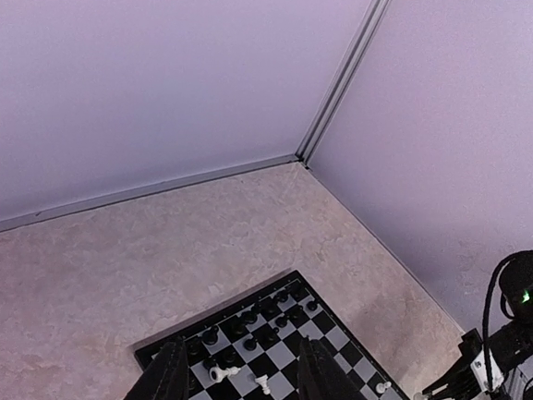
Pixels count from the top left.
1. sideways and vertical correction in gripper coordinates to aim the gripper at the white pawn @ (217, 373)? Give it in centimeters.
left 2.4 cm, down 23.6 cm
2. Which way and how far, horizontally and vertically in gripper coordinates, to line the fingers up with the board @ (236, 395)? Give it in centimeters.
left 0.3 cm, down 26.5 cm
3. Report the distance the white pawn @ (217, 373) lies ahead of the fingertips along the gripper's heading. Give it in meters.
0.143 m
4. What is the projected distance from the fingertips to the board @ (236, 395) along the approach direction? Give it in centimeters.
12.9 cm
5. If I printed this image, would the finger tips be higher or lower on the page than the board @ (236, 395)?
higher
